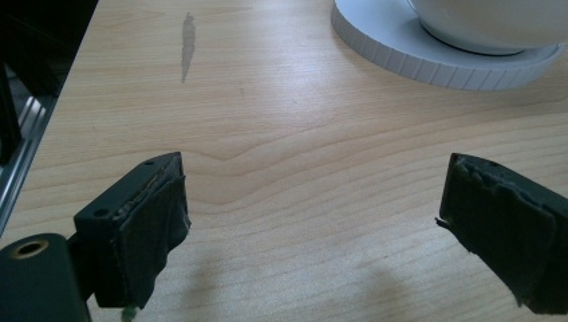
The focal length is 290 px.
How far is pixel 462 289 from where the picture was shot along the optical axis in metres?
0.109

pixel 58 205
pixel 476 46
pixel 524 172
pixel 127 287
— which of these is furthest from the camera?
pixel 476 46

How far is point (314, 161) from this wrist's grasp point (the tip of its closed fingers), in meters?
0.032

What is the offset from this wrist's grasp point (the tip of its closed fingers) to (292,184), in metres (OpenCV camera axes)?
(-0.006, 0.003, 0.022)

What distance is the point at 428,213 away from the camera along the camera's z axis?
0.128 m

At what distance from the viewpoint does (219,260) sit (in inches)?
4.41

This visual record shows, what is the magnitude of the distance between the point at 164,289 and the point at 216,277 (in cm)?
1.9

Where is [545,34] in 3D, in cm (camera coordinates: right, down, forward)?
(14.2, -6.9, 15.7)

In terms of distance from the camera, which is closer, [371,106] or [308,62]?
[371,106]

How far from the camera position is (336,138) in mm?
154

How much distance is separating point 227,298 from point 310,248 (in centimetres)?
3.6

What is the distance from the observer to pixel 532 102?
0.588 ft

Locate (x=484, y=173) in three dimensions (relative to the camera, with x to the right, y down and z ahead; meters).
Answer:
(0.052, 0.003, 0.075)

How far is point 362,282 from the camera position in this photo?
0.357 ft

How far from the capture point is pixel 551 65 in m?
0.193

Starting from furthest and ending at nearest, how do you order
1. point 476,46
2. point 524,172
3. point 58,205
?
point 476,46, point 524,172, point 58,205

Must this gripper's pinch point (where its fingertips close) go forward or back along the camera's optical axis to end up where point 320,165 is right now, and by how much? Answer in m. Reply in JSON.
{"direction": "forward", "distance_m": 0.029}

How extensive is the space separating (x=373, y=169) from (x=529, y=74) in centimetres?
13.7

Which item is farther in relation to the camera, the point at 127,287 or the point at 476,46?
the point at 476,46

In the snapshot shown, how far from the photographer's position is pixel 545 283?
0.202 ft

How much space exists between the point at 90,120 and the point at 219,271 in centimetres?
11.3

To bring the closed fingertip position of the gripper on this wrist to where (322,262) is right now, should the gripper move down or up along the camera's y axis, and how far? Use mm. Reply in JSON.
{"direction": "down", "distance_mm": 32}

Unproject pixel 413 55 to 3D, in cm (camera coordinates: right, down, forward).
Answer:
(8.2, -6.7, 18.3)

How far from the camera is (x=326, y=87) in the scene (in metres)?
0.181

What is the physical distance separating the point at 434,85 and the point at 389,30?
5.1 cm

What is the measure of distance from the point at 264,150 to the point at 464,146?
0.349ft

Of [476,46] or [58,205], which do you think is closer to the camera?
[58,205]
